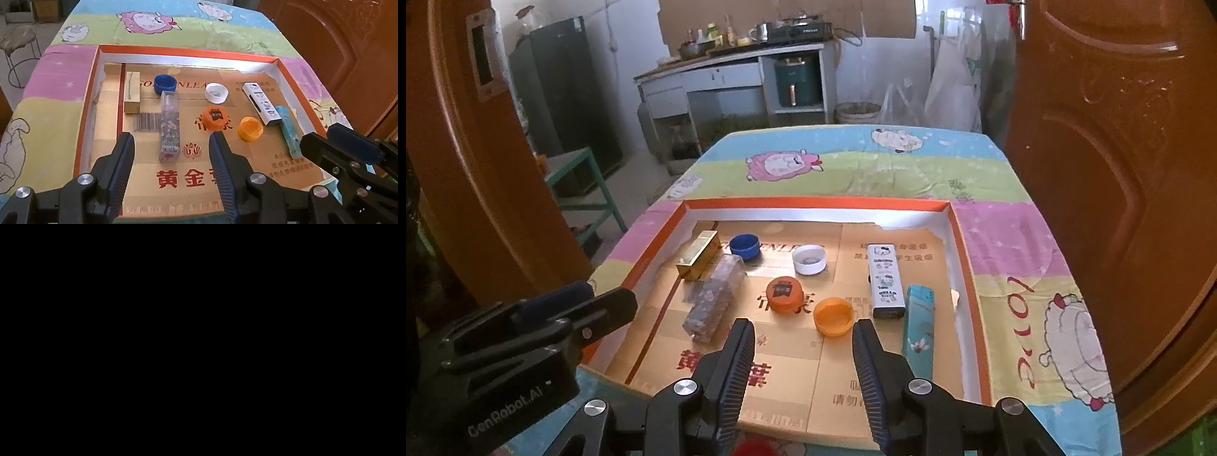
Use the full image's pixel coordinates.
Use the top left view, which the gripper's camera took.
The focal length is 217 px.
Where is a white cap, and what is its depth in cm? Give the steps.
Position in the image: (216, 92)
Edge pixels: (205, 91), (228, 96)
Size in the image = √((228 − 205)² + (96 − 91)²) = 24 px
True size ≈ 3.2 cm
Depth = focal length × true size ÷ size in the image = 217 × 3.2 ÷ 24 = 28.9 cm
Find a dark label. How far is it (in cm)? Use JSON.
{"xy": [215, 117], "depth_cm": 24.8}
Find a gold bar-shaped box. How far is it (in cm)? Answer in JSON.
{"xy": [132, 91], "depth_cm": 25.0}
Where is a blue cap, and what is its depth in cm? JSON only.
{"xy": [165, 82], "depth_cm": 28.7}
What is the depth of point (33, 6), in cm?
147.5
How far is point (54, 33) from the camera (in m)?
1.487
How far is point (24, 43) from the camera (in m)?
0.940
